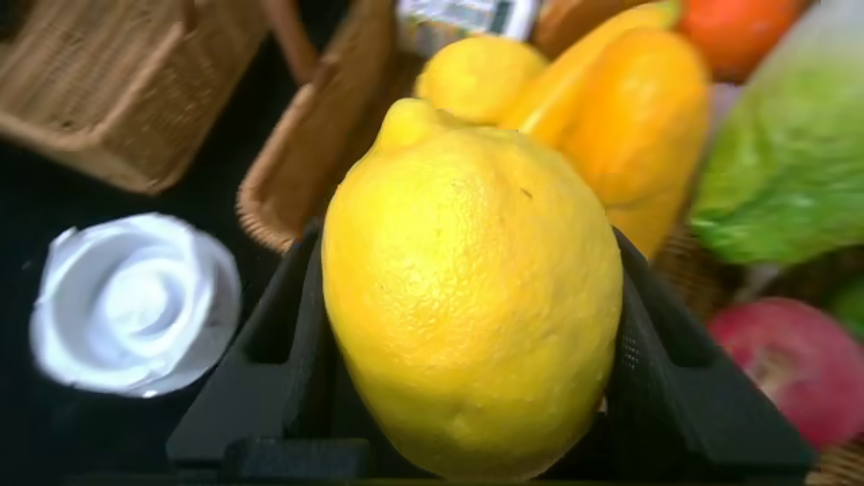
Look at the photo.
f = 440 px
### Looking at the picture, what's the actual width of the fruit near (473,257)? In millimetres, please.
Approximately 66 mm.

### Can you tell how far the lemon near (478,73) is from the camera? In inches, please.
Approximately 9.3 in.

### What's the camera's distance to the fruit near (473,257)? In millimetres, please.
Approximately 77 mm.

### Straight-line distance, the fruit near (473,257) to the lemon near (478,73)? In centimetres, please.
Approximately 18.6 cm.

